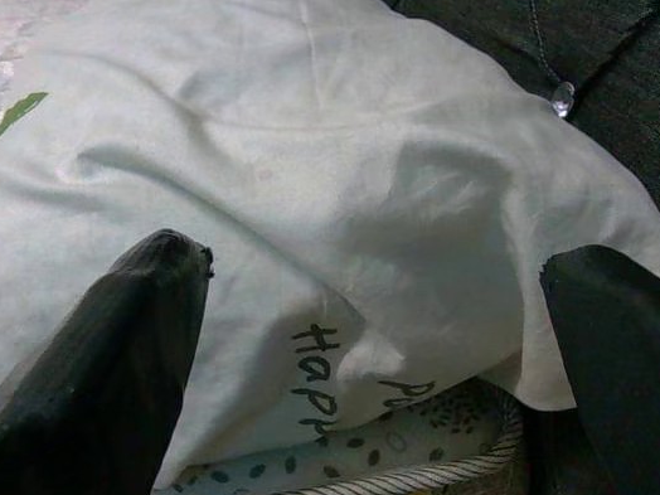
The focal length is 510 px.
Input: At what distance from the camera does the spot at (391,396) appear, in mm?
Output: ~234 millimetres
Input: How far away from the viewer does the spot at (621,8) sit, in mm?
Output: ~212 millimetres
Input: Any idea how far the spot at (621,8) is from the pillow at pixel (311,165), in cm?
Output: ~15.0 centimetres
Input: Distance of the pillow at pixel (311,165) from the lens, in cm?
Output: ~18.9 centimetres
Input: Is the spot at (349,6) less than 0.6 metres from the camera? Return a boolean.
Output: true
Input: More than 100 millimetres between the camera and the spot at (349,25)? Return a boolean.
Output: true
